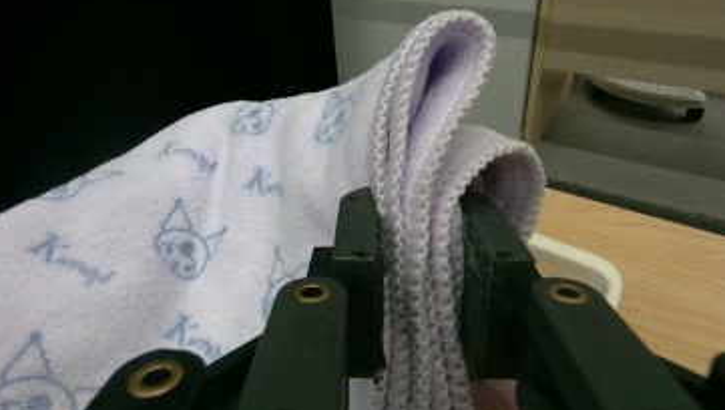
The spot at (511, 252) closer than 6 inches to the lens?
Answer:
Yes.
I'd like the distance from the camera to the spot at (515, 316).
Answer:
76 millimeters.
